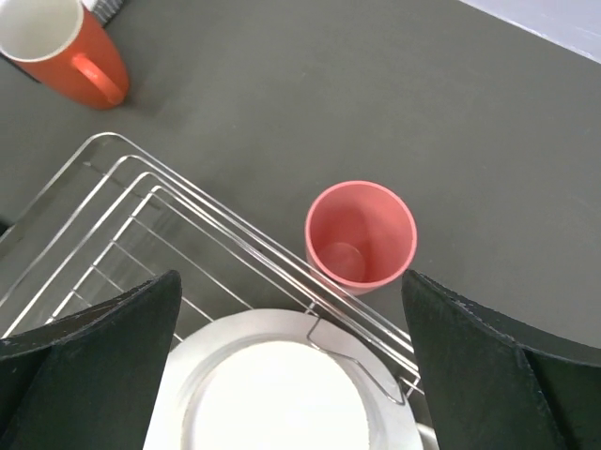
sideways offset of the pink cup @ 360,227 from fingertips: 5.7 centimetres right
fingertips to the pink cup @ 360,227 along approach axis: 13.1 centimetres
